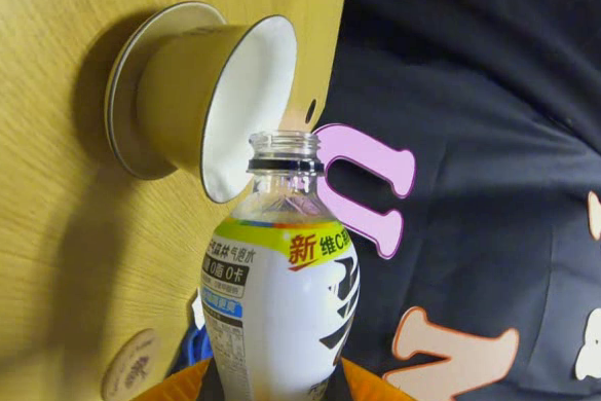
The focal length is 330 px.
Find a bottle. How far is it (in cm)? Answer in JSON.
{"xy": [280, 269], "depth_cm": 8.8}
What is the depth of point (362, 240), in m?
0.659
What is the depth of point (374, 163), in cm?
71.2
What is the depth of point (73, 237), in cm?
14.5
